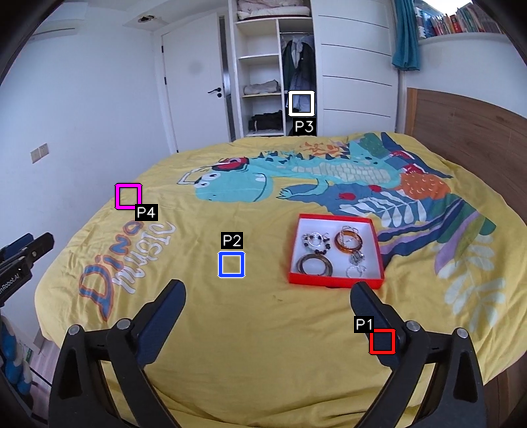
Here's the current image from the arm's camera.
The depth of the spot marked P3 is 146.5 cm.
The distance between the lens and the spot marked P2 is 47.3 cm.
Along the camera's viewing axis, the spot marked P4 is 84.2 cm out.
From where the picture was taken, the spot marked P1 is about 6.8 cm away.
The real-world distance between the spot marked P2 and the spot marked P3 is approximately 152.9 cm.
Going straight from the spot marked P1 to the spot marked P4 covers 109.5 cm.
